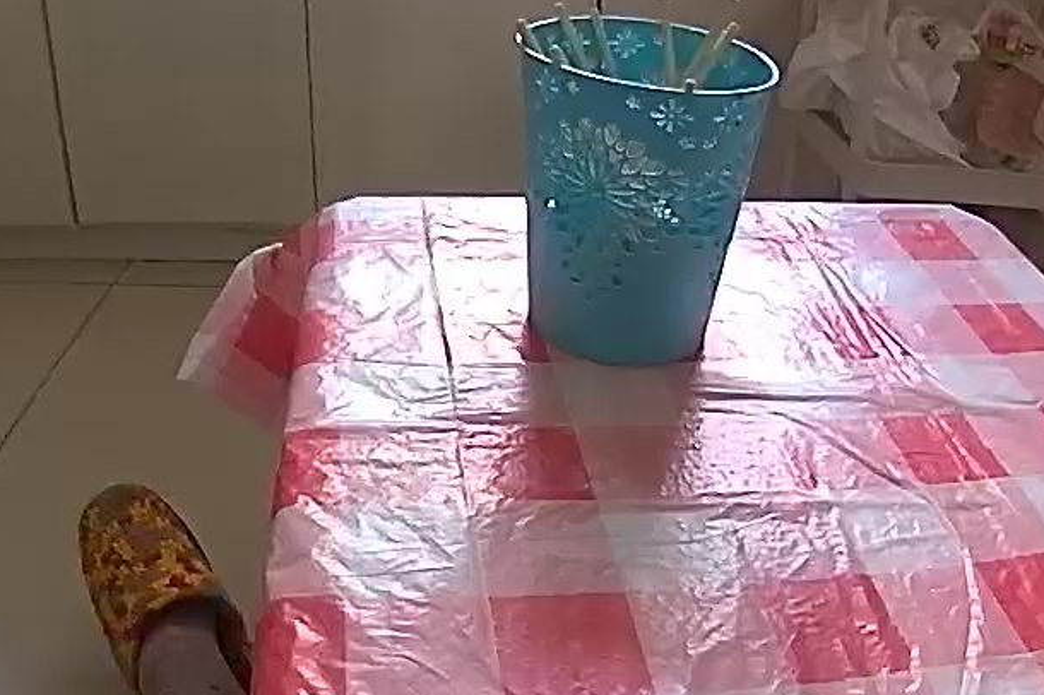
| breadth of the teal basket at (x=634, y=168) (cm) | 11.0 |
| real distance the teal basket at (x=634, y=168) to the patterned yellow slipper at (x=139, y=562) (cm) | 59.4 |
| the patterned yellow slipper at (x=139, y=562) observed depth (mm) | 910 |
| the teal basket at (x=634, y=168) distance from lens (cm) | 47.5 |
